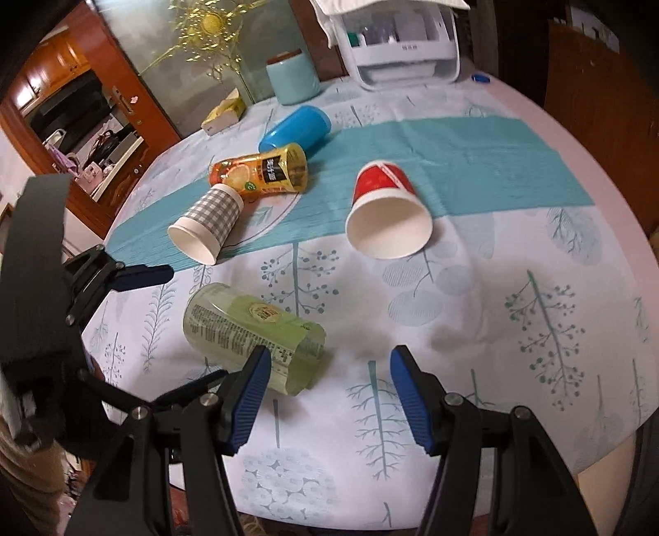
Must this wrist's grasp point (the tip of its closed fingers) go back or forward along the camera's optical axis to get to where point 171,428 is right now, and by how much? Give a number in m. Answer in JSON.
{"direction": "back", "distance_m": 0.066}

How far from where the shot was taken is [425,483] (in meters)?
0.131

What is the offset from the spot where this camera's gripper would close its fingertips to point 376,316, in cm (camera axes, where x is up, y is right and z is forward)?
(0.9, 3.7, 7.6)

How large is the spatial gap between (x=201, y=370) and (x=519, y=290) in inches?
12.36

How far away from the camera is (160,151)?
0.703 meters

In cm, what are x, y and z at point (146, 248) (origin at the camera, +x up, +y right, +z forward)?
(6.6, -33.7, 37.1)

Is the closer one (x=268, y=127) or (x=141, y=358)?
(x=141, y=358)

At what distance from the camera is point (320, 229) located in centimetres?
26.8

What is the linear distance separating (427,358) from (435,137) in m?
0.307

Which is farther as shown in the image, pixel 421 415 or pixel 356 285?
pixel 356 285

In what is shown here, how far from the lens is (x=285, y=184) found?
278 millimetres

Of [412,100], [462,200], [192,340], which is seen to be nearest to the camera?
[192,340]

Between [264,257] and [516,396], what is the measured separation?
0.276m

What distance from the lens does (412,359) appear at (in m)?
0.103

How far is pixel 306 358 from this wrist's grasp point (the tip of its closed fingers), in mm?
44

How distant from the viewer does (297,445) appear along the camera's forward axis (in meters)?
0.170

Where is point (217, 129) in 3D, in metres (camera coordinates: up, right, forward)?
(0.423, -0.307, 0.543)

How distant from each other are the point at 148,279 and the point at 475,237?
29.3 centimetres

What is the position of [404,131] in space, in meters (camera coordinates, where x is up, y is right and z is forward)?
(0.234, 0.114, 0.322)

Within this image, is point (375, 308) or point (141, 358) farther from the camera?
point (141, 358)

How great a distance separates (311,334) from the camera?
168mm

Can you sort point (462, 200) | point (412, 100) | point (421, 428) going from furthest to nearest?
point (412, 100), point (462, 200), point (421, 428)

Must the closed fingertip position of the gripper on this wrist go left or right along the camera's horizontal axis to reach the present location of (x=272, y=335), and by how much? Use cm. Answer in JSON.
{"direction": "left", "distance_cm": 3.9}

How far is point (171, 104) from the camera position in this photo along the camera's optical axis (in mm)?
559

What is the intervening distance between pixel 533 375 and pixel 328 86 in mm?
715

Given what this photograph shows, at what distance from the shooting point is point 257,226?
299 mm

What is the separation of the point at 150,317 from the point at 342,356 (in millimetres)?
275
